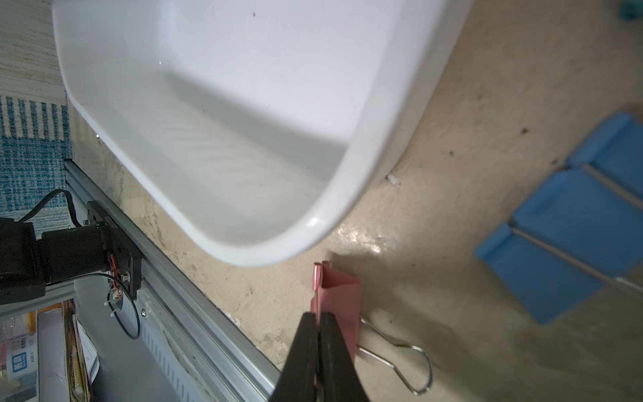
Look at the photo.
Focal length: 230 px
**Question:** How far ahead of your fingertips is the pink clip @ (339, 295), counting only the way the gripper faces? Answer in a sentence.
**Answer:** In the pointing direction, the distance still to close between the jaws and the pink clip @ (339, 295) is 0.9 centimeters.

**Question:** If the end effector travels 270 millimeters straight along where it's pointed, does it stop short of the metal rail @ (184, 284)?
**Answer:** no

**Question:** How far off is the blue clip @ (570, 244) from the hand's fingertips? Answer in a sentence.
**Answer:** The blue clip @ (570, 244) lies roughly 8.7 centimeters from the fingertips.

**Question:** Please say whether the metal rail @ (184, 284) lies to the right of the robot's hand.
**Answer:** no

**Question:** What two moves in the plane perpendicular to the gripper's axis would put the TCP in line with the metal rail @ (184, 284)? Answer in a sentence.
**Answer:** Aligning the claw with the metal rail @ (184, 284) in the end effector's frame takes 14.0 centimeters to the left and 9.1 centimeters down.

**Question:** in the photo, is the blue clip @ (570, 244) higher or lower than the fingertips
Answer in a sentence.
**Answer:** The blue clip @ (570, 244) is higher in the photo.

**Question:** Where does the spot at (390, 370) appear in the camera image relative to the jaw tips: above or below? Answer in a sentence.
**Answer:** The spot at (390, 370) appears below the jaw tips in the camera image.

